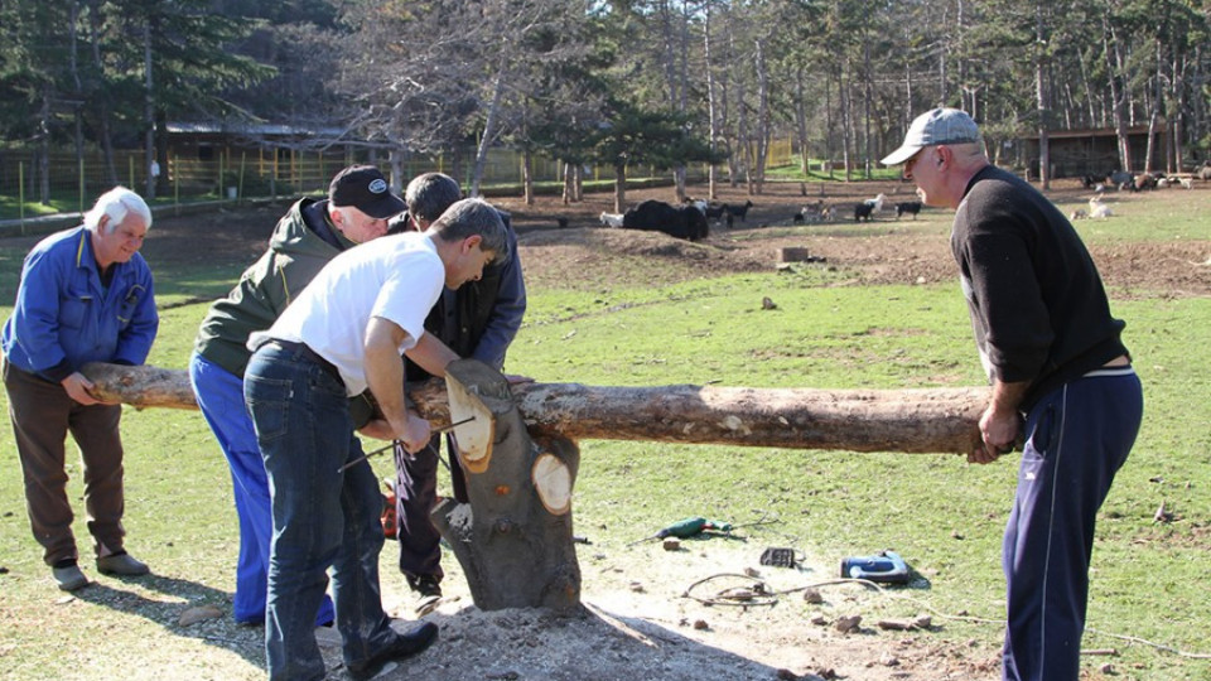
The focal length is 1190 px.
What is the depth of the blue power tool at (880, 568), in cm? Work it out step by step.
Opposite edges: (840, 568), (910, 568)
True size parallel to the image plane ≈ 32.9 cm
Apparent size = 910 − 840 = 70 px
Distance from the camera = focal length × true size ÷ apparent size = 1190 × 32.9 ÷ 70 = 559.3 cm
